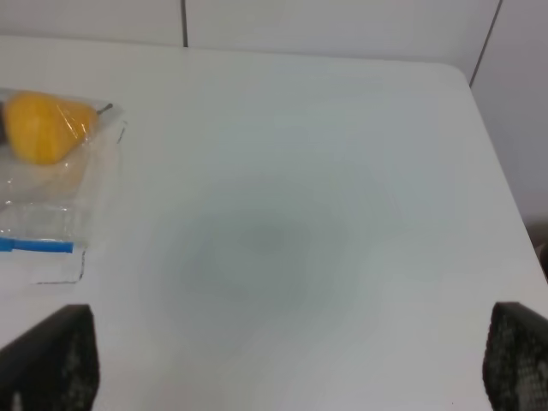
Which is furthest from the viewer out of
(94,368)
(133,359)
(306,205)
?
(306,205)

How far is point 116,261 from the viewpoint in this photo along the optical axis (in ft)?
1.512

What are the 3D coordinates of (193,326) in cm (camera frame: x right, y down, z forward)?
(-6.6, 9.8, 42.4)

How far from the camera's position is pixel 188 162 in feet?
1.810

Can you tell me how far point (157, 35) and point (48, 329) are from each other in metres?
0.677

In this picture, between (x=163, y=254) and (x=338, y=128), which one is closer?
(x=163, y=254)

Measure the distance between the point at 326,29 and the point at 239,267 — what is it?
15.40 inches

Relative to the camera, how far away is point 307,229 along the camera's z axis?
0.502 metres

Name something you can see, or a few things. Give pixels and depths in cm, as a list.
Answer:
- yellow fruit [38, 128]: 51.3 cm

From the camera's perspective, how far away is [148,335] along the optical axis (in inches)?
16.41

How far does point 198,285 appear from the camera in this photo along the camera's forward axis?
1.479 ft

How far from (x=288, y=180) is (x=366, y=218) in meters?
0.090

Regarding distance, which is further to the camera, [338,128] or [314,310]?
[338,128]

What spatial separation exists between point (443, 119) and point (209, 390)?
426 mm

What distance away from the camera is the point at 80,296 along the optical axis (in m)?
0.435

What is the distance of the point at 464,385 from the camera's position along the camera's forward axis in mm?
408

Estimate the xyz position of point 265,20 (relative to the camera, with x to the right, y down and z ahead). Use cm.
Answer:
(-1.5, -24.6, 69.7)

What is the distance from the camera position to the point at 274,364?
40.8cm
